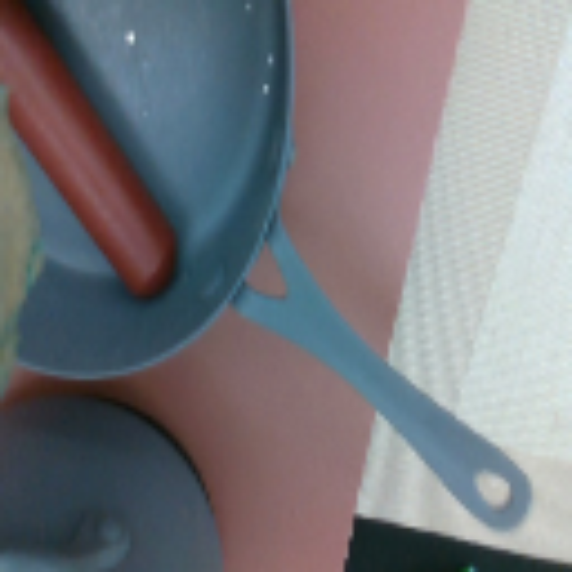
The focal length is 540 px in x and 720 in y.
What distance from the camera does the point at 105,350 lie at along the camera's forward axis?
0.226 meters

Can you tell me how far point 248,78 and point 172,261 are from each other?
0.068 metres

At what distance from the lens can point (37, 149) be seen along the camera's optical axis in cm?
22.4

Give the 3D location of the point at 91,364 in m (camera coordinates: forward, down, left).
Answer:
(0.222, 0.022, 0.078)

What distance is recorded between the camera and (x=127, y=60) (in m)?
0.231

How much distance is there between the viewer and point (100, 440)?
0.246 meters

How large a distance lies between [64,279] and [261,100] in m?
0.107

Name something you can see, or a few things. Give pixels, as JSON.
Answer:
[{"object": "pan", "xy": [212, 113]}, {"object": "sausage", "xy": [91, 158]}, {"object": "handle", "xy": [382, 391]}]

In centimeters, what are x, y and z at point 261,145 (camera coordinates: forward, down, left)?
(23.0, -4.7, 1.0)

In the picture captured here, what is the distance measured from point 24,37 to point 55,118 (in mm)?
25

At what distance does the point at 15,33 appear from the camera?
0.704ft

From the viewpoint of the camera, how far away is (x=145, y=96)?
234mm

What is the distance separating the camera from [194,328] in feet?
0.705

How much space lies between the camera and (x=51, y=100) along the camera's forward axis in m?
0.220
